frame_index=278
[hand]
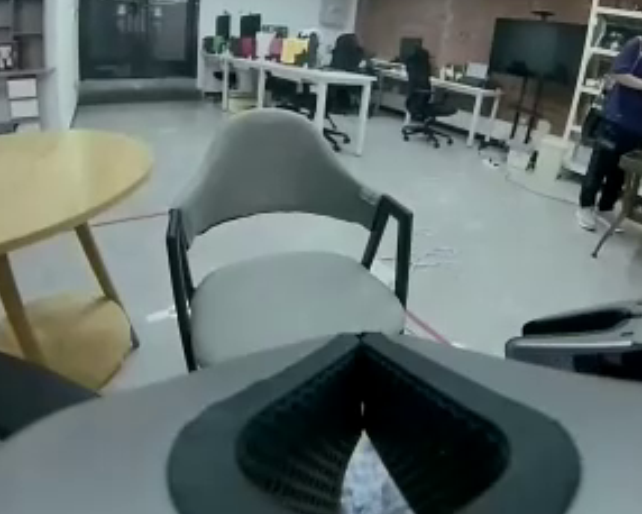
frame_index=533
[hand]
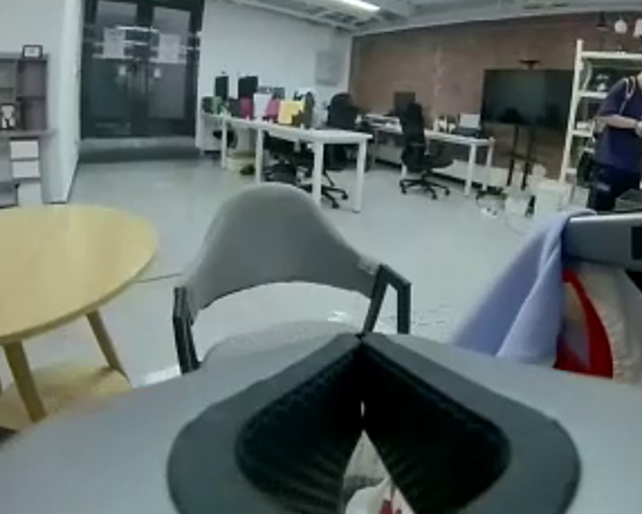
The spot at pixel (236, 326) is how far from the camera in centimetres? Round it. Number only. 160
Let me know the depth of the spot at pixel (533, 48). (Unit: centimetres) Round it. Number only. 321
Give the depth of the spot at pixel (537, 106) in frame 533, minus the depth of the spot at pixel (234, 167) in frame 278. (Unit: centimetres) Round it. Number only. 250
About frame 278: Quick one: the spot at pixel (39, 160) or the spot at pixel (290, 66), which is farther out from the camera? spot at pixel (290, 66)
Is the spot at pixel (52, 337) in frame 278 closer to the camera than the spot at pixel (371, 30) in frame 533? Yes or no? yes
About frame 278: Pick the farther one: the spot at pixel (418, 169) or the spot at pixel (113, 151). spot at pixel (418, 169)
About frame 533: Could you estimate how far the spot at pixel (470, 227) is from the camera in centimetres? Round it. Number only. 299
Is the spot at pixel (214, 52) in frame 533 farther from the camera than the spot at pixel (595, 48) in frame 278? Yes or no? yes
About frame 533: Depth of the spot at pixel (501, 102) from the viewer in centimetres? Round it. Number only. 361
